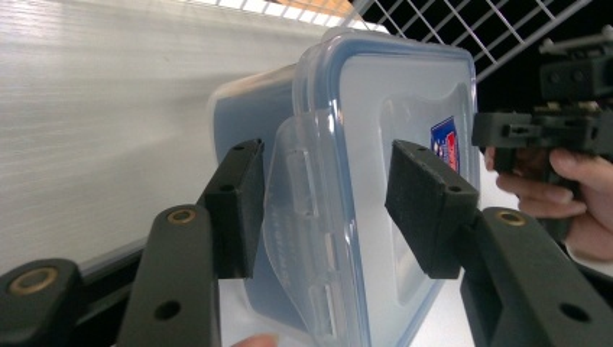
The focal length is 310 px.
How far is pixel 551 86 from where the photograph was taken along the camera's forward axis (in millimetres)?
258

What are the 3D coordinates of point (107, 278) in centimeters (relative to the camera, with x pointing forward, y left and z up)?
(6.6, 4.2, -2.2)

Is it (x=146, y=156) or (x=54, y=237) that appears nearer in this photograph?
(x=54, y=237)

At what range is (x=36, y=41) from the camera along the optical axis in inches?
6.08

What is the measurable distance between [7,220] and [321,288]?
11.4 cm

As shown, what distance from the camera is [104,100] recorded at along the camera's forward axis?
16.1 cm

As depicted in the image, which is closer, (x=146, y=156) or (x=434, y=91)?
(x=146, y=156)

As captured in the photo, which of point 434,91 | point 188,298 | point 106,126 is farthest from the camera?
point 434,91

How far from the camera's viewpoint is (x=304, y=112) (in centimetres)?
9.5

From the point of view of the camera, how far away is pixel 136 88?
0.579 feet

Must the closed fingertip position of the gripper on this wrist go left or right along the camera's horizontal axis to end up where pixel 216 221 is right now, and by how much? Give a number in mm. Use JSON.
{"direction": "left", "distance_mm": 32}

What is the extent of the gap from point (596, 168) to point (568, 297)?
0.231 meters

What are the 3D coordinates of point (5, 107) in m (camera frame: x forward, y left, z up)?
(0.130, 0.126, 0.028)

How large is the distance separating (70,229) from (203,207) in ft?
0.277

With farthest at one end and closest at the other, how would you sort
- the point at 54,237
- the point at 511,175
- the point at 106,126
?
the point at 511,175, the point at 106,126, the point at 54,237

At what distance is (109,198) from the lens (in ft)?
0.449

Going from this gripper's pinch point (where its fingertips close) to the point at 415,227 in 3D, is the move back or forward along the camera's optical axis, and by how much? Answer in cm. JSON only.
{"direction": "back", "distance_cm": 2.1}

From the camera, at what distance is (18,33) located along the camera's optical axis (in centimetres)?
15.1

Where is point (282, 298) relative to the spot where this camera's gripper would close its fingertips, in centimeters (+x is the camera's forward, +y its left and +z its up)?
(1.7, 2.0, -4.9)

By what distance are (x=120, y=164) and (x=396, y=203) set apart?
0.127 meters

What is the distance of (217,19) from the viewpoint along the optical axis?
0.858ft

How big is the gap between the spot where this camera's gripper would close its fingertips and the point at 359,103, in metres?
0.033

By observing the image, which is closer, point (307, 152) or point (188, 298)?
point (188, 298)

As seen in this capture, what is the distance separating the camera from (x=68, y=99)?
0.488 feet

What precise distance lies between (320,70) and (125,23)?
0.553 ft

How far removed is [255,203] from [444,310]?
0.747 ft

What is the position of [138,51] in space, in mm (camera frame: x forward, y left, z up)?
(191, 103, 75)
